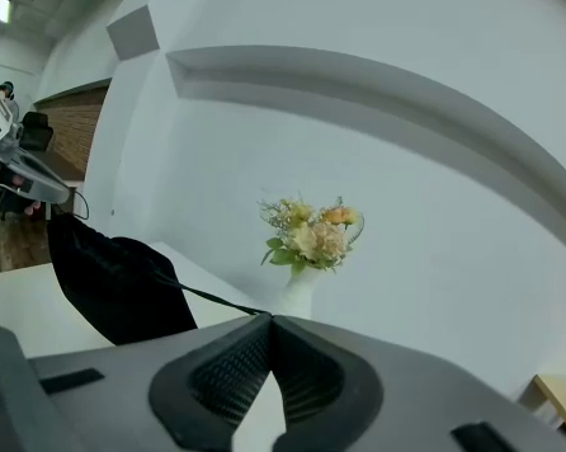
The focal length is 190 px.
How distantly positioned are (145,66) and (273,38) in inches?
22.42

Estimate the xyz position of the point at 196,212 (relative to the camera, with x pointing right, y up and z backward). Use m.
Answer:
(-0.358, 0.053, -0.745)

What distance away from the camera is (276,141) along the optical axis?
0.62 metres

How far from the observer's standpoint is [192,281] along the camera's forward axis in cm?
48.1

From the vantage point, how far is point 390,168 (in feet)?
1.77

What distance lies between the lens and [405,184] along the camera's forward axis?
0.53 m

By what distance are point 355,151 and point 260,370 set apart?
2.008ft

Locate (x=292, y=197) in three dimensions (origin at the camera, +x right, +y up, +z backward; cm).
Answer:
(3.2, 9.5, -63.1)

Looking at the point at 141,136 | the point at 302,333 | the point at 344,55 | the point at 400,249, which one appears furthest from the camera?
the point at 141,136

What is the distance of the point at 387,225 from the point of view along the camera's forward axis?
0.56 metres

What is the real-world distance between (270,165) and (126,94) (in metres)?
0.74

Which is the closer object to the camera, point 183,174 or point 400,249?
point 400,249

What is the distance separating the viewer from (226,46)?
1.559 feet

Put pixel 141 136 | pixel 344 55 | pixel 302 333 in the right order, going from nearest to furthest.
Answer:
1. pixel 302 333
2. pixel 344 55
3. pixel 141 136

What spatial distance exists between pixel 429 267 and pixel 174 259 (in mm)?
807

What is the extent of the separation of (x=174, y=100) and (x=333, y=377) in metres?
1.04

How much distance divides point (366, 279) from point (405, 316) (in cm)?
20.2

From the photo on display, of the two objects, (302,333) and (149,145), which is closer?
(302,333)

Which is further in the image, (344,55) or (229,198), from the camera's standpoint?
(229,198)

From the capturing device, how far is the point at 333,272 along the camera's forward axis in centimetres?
62.0

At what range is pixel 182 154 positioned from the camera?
738 mm

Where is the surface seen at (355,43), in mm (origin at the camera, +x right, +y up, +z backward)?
(203, 487, -377)

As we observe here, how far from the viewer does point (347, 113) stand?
1.810ft
